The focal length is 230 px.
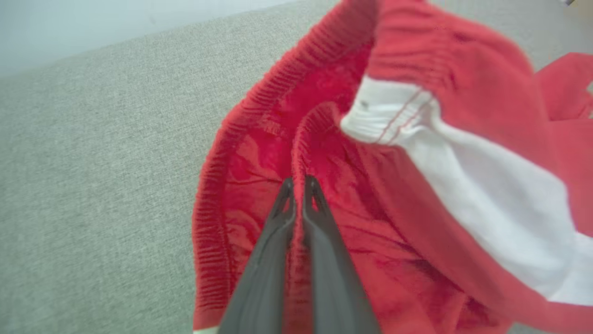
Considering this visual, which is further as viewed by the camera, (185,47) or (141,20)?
(141,20)

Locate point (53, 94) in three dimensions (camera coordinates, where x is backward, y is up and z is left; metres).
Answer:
(-0.158, 0.063, 0.184)

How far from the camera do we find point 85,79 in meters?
0.166

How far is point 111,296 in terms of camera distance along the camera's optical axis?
10.8 centimetres

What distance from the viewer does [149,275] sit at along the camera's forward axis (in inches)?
4.47

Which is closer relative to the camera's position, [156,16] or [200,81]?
[200,81]

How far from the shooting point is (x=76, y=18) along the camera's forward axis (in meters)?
0.268

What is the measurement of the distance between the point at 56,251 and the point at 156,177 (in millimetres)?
63

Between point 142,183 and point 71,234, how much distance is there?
0.148 feet

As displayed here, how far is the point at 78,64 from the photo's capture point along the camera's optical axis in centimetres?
17.4

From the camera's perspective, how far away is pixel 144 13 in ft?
0.981

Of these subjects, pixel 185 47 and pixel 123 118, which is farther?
pixel 185 47

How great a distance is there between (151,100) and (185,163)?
6.2 cm

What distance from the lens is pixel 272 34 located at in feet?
0.664

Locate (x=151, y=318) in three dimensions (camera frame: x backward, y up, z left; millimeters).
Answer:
(-107, -70, 72)

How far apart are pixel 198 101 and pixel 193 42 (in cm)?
7.3

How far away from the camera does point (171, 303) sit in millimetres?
110

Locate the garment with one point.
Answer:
[417, 70]
